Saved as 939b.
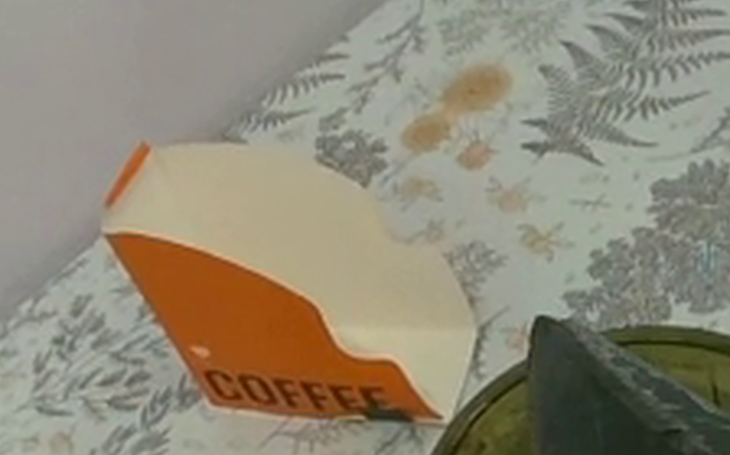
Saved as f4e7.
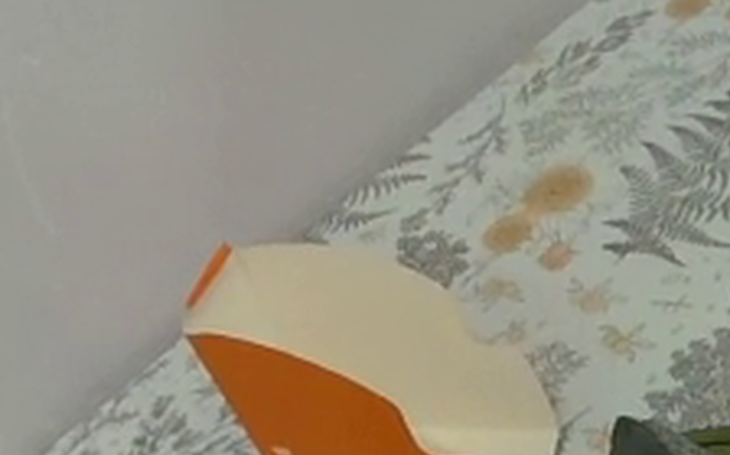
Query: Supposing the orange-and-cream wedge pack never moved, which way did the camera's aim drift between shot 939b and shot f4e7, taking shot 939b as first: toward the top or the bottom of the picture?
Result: The top
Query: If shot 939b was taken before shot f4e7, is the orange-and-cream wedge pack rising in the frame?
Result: No
